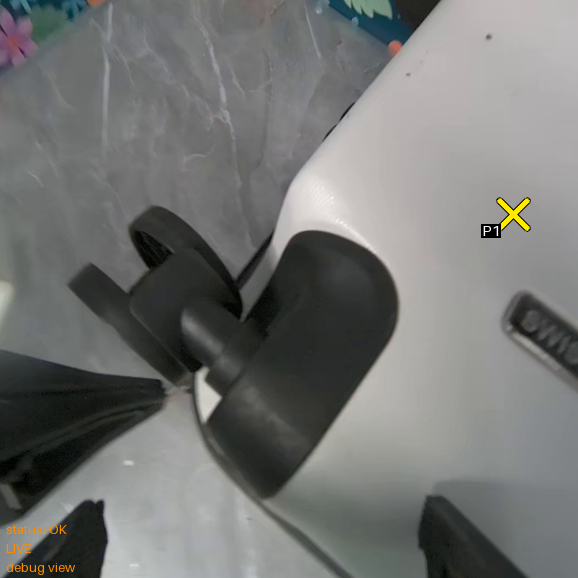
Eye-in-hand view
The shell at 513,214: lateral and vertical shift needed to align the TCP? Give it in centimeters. 8.1 cm to the right / 5.9 cm up
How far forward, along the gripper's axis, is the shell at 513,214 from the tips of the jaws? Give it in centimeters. 5.5 cm
